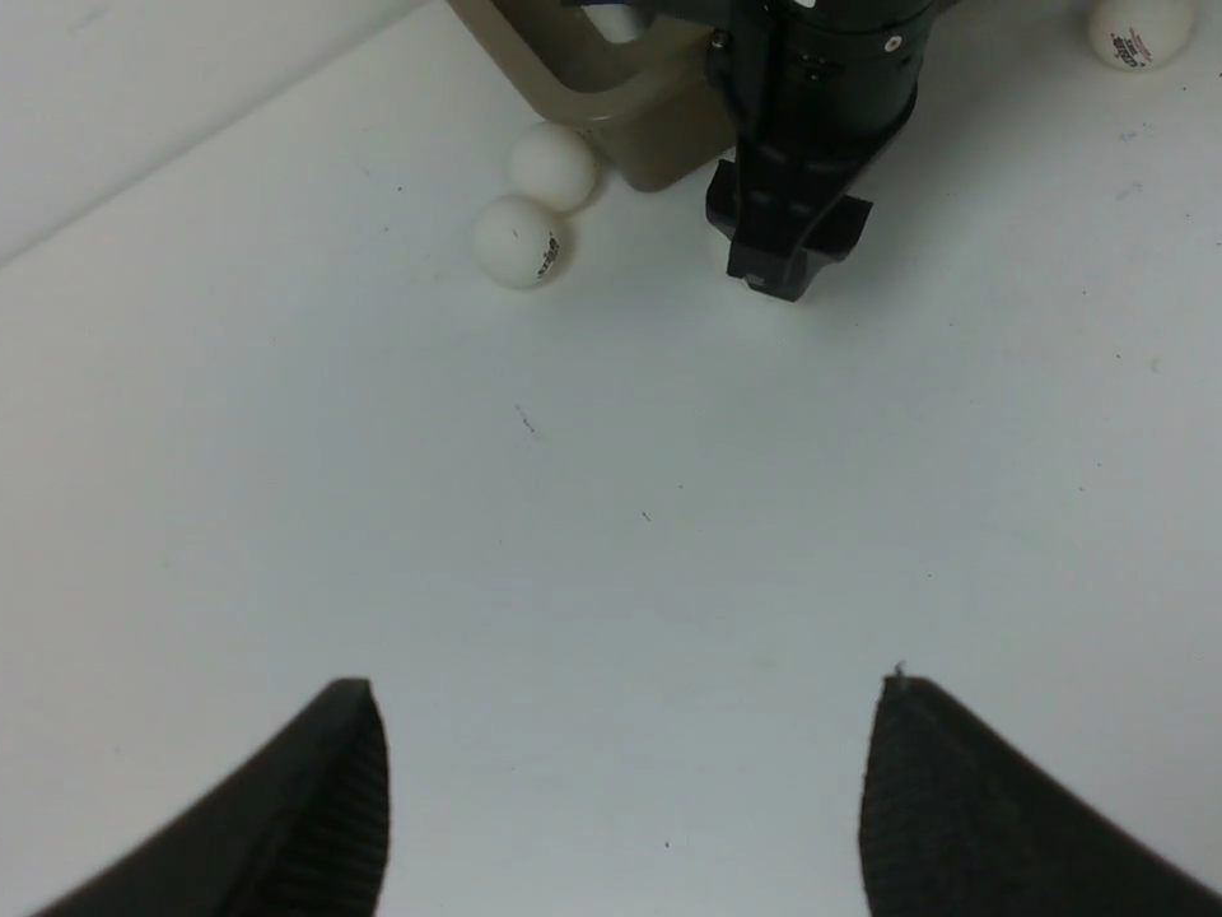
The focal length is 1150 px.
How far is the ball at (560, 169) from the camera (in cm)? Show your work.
Physical size ≈ 3.9 cm
Opposite edges: (514, 145), (593, 186)
Size in pixels = √((593 - 514)² + (186 - 145)²) = 89 px
Depth = focal length · physical size / size in pixels = 1150 · 3.9 / 89 = 50.4 cm
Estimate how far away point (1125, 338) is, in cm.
44.5
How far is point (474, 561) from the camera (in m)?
0.464
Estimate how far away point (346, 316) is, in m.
0.533
